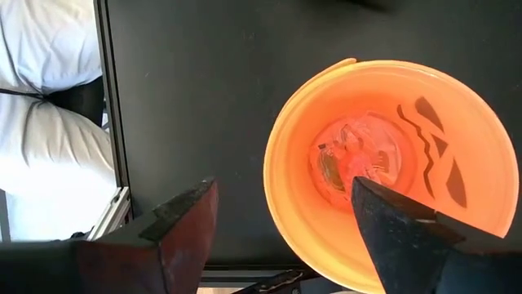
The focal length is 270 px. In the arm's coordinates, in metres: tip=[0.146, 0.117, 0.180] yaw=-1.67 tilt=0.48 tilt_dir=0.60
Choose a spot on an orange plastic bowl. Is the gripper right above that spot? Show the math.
Orange plastic bowl: pixel (383, 121)
Where the gripper would land: (323, 163)
Gap right in the image ≈ 0.057 m
Gap up in the image ≈ 0.042 m
Image right, in the arm's axes = (cos(yaw), sin(yaw)) = (cos(-1.67), sin(-1.67)) = (-0.099, -0.995)
Image up, in the arm's axes = (-sin(yaw), cos(yaw)) = (0.995, -0.099)
Move = gap right * image right + gap up * image up = 0.057 * (-0.099, -0.995) + 0.042 * (0.995, -0.099) = (0.036, -0.061) m
Goal = tip + move = (0.146, 0.117) + (0.036, -0.061) = (0.182, 0.056) m
Length of the move = sqrt(0.036^2 + (-0.061)^2) = 0.071 m
Lined up (within 0.02 m)? 0.071 >= 0.02, so no
